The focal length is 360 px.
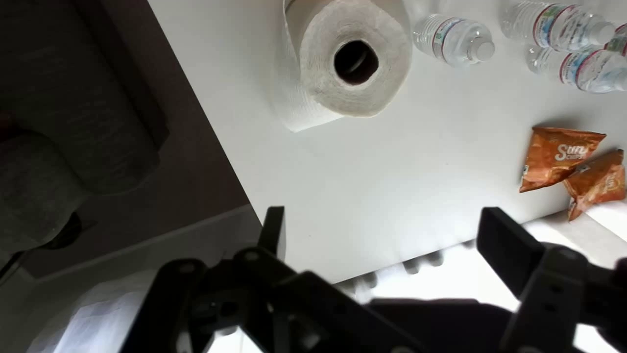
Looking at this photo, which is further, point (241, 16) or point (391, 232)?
point (391, 232)

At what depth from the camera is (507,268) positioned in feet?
0.45

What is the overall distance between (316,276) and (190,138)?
1501mm

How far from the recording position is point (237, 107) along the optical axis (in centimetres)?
66.3

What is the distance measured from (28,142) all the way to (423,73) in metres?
0.99

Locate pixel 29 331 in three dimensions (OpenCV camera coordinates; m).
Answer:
(-1.189, 0.639, 1.494)

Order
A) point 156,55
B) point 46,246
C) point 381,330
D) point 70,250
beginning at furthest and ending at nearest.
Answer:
point 70,250 → point 46,246 → point 156,55 → point 381,330

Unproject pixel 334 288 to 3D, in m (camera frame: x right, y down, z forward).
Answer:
(0.005, 0.028, 0.092)

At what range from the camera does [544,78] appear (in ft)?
2.31

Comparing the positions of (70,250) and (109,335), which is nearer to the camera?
(109,335)

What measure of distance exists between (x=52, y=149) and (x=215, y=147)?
0.62m

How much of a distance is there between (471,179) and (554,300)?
78.0 centimetres

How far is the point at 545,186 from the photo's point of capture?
81.8cm

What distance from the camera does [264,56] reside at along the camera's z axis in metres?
0.62

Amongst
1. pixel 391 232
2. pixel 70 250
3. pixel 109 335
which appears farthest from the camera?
pixel 70 250

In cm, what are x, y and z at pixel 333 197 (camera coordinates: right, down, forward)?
(4.0, 4.3, 79.0)

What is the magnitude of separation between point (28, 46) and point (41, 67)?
0.05m

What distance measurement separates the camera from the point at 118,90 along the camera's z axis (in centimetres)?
103.3

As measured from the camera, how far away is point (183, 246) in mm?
1578

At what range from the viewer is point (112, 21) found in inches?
48.45

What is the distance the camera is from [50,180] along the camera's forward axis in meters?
0.94

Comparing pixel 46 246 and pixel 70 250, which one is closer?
pixel 46 246

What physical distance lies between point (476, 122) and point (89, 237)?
1723 millimetres
